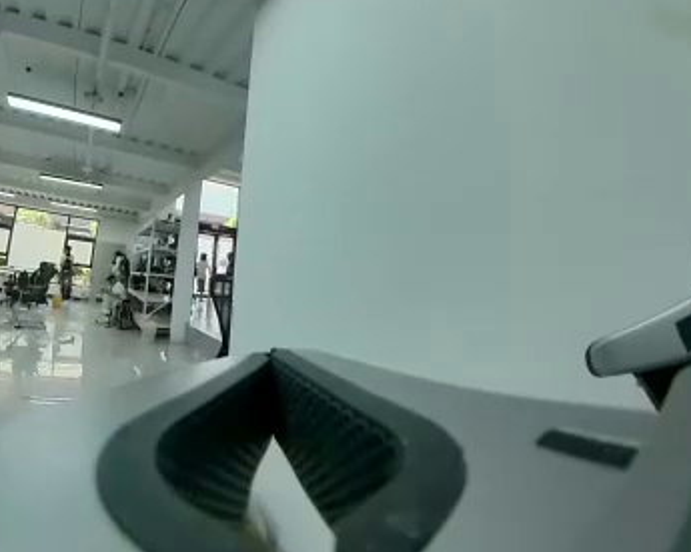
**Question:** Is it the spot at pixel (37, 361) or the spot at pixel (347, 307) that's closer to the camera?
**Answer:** the spot at pixel (347, 307)

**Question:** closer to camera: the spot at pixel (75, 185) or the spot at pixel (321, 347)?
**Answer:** the spot at pixel (321, 347)

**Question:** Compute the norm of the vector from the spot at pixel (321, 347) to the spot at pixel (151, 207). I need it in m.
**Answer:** about 5.33 m

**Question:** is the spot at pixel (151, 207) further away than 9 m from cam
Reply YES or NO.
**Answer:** NO

